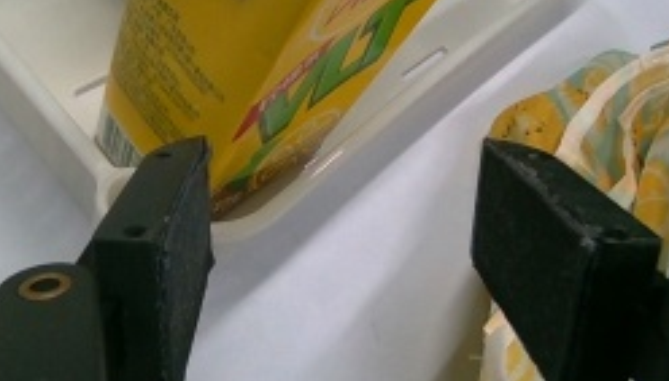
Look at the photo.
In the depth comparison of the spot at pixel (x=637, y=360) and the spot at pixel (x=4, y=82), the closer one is the spot at pixel (x=637, y=360).
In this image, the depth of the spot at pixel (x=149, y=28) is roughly 4.7 inches.
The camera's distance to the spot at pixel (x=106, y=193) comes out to 4.8 inches.
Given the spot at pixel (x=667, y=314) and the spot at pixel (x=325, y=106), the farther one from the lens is the spot at pixel (x=325, y=106).
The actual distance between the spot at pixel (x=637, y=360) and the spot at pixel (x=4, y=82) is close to 6.0 inches.
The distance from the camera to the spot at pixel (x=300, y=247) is 7.3 inches.
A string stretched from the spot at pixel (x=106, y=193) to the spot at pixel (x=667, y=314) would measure 4.0 inches.
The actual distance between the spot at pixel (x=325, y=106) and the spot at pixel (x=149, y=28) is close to 2.3 inches.
